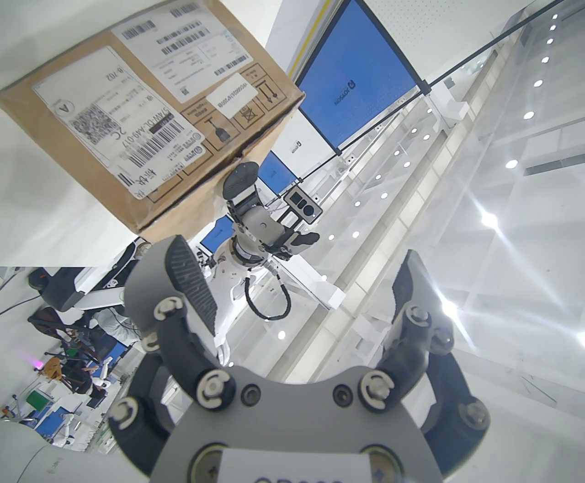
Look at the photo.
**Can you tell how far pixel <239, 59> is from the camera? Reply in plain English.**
That's 0.23 m.

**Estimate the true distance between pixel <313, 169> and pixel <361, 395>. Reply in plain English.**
3.80 m

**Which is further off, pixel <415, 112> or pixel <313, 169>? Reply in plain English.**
Pixel <415, 112> is further away.

